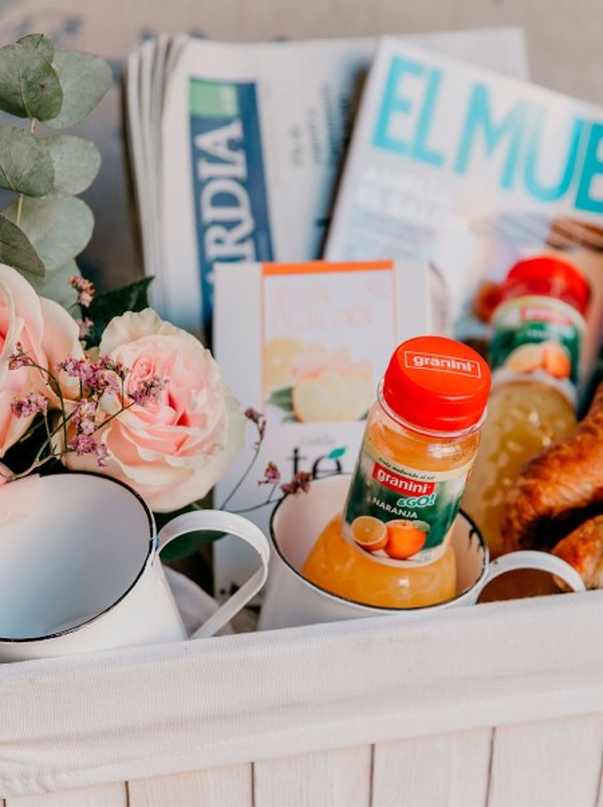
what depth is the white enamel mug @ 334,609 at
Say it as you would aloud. Five hundred seventy-nine millimetres.
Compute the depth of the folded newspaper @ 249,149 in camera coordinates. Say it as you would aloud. Seven hundred ninety-nine millimetres.
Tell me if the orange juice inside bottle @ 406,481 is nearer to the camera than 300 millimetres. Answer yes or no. No.
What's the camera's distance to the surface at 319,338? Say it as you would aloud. Seven hundred nine millimetres.
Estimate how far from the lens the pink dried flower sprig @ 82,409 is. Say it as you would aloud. Five hundred forty-three millimetres.
